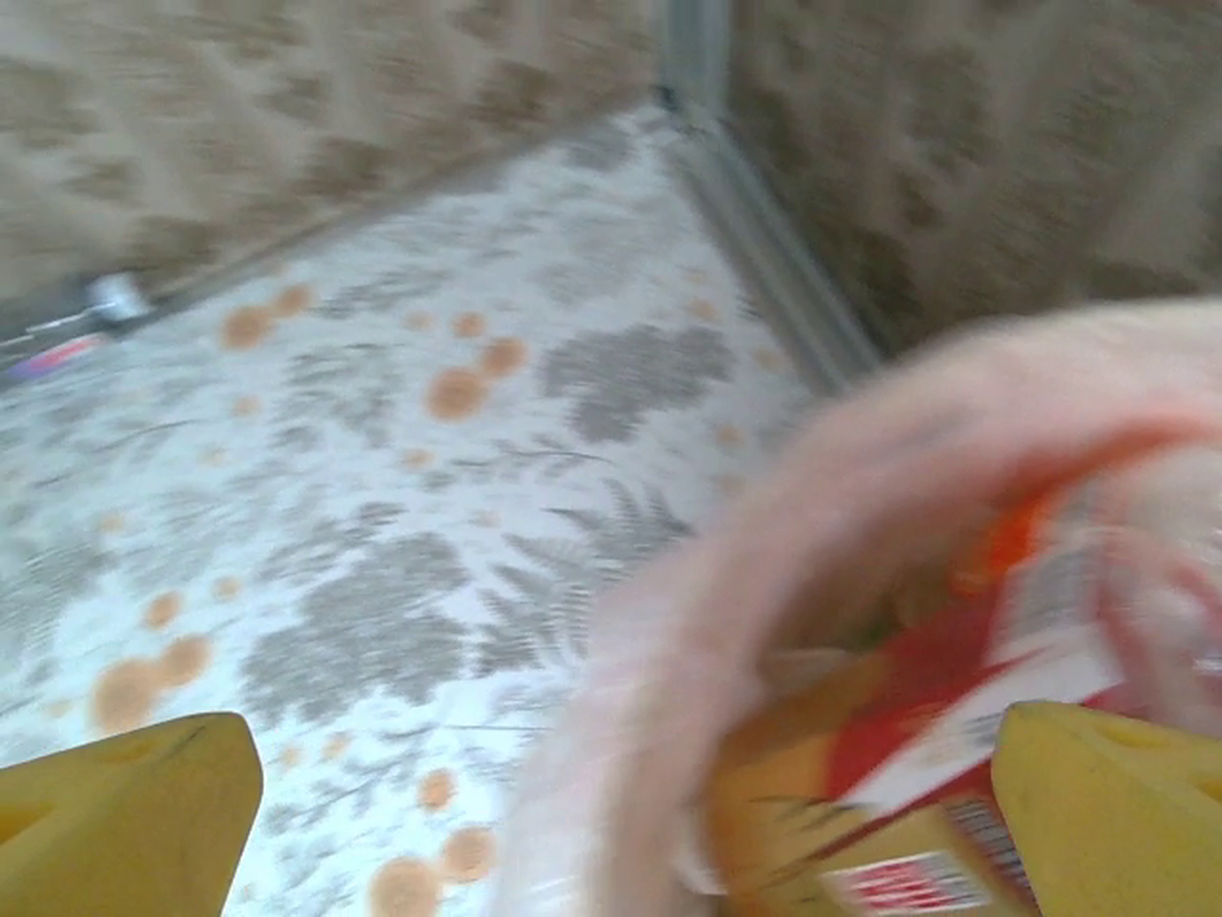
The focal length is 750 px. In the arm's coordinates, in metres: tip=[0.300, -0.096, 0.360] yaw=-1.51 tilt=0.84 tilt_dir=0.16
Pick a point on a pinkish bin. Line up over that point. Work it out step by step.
Pinkish bin: at (764, 518)
Spot straight below the gripper: (656, 752)
Error right in the picture ≈ 0.025 m
Error up in the picture ≈ 0.047 m
Picture right, in the arm's axes = (cos(yaw), sin(yaw)) = (cos(-1.51), sin(-1.51)) = (0.061, -0.998)
Picture up, in the arm's axes = (-sin(yaw), cos(yaw)) = (0.998, 0.061)
Move = error right * picture right + error up * picture up = 0.025 * (0.061, -0.998) + 0.047 * (0.998, 0.061) = (0.048, -0.022) m
New position = tip + move = (0.300, -0.096) + (0.048, -0.022) = (0.348, -0.118) m
Distance to move = sqrt(0.048^2 + (-0.022)^2) = 0.053 m
Lined up before the move (within 0.02 m)? 0.053 >= 0.02, so no
